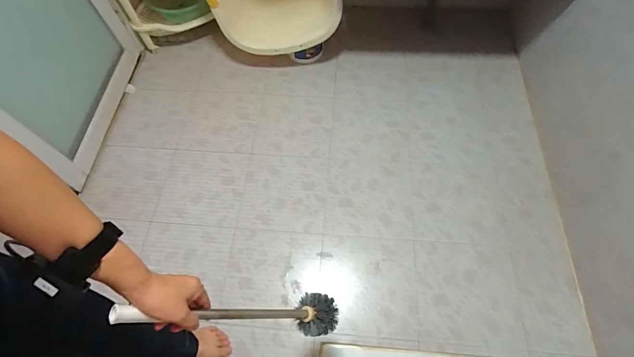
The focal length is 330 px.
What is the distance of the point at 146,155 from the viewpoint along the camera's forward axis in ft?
4.175

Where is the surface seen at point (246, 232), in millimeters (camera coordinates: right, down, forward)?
(-236, 180, 1109)

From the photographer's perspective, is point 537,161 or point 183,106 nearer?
point 537,161

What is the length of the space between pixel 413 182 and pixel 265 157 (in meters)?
0.542

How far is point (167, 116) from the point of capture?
1336mm

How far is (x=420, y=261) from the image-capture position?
3.447 feet

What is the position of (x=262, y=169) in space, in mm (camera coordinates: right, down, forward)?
(-198, -32, 1208)

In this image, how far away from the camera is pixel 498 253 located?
1.050 metres

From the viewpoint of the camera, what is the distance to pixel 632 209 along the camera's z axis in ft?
2.780

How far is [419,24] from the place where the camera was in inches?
64.09

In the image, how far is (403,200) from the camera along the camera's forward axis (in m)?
1.145

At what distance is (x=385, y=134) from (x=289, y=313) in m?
0.822

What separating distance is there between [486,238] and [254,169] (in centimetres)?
81.6

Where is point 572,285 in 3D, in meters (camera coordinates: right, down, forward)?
(0.778, 0.324, 1.015)

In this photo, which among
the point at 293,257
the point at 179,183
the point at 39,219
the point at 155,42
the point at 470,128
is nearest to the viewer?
the point at 39,219

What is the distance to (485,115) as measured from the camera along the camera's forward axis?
55.08 inches

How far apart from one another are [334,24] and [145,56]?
836 mm

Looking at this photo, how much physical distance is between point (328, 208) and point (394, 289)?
0.334m

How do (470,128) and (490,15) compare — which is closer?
(470,128)

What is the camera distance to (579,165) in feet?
3.282

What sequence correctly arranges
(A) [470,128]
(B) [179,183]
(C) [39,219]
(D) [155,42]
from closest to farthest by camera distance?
(C) [39,219] < (B) [179,183] < (A) [470,128] < (D) [155,42]

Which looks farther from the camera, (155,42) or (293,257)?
(155,42)

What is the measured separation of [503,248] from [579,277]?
0.220 m
